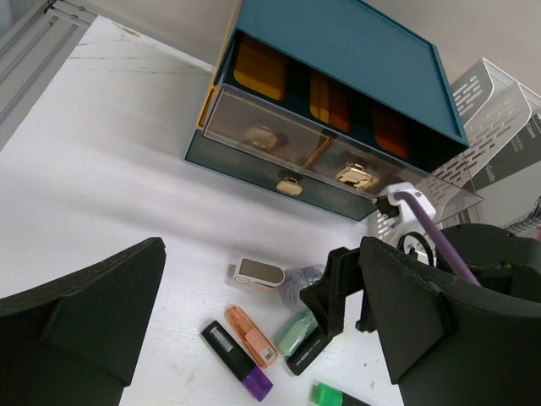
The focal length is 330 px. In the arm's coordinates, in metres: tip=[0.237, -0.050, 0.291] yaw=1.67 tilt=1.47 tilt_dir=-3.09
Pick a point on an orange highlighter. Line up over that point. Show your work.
Orange highlighter: pixel (264, 353)
Spot straight below the gripper: (159, 347)
Gap right in the image ≈ 0.123 m
Gap up in the image ≈ 0.002 m
Image right, in the arm's axes = (cos(yaw), sin(yaw)) = (cos(1.67), sin(1.67)) = (-0.099, 0.995)
Image up, in the arm's axes = (-sin(yaw), cos(yaw)) = (-0.995, -0.099)
Move = gap right * image right + gap up * image up = 0.123 * (-0.099, 0.995) + 0.002 * (-0.995, -0.099) = (-0.014, 0.122) m
New position = tip + move = (0.237, -0.050) + (-0.014, 0.122) = (0.223, 0.072) m
Distance to move = sqrt((-0.014)^2 + 0.122^2) = 0.123 m
Already lined up (within 0.02 m)? 0.123 >= 0.02, so no
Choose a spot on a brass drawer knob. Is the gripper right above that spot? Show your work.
Brass drawer knob: pixel (290, 186)
Spot straight below the gripper: (159, 347)
Gap right in the image ≈ 0.146 m
Gap up in the image ≈ 0.235 m
Image right, in the arm's axes = (cos(yaw), sin(yaw)) = (cos(1.67), sin(1.67)) = (-0.099, 0.995)
Image up, in the arm's axes = (-sin(yaw), cos(yaw)) = (-0.995, -0.099)
Move = gap right * image right + gap up * image up = 0.146 * (-0.099, 0.995) + 0.235 * (-0.995, -0.099) = (-0.248, 0.122) m
New position = tip + move = (0.237, -0.050) + (-0.248, 0.122) = (-0.011, 0.072) m
Distance to move = sqrt((-0.248)^2 + 0.122^2) = 0.276 m
Lined up (within 0.02 m)? 0.276 >= 0.02, so no
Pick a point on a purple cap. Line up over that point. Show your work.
Purple cap: pixel (256, 382)
Spot straight below the gripper: (159, 347)
Gap right in the image ≈ 0.113 m
Gap up in the image ≈ -0.031 m
Image right, in the arm's axes = (cos(yaw), sin(yaw)) = (cos(1.67), sin(1.67)) = (-0.099, 0.995)
Image up, in the arm's axes = (-sin(yaw), cos(yaw)) = (-0.995, -0.099)
Move = gap right * image right + gap up * image up = 0.113 * (-0.099, 0.995) + (-0.031) * (-0.995, -0.099) = (0.020, 0.116) m
New position = tip + move = (0.237, -0.050) + (0.020, 0.116) = (0.257, 0.066) m
Distance to move = sqrt(0.020^2 + 0.116^2) = 0.118 m
Already lined up (within 0.02 m)? 0.118 >= 0.02, so no
